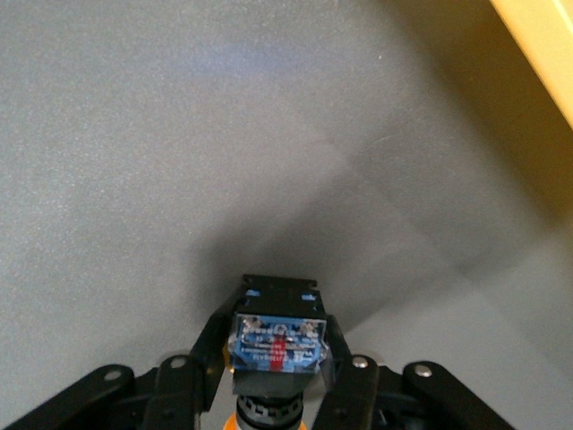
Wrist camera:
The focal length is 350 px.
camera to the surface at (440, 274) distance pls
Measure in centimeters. 15.9cm
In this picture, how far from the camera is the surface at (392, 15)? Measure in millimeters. 120mm
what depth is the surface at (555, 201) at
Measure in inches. 6.0in
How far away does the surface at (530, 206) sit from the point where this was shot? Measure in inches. 6.0in
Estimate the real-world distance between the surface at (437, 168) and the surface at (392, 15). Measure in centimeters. 6.0cm
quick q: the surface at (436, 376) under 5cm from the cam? no
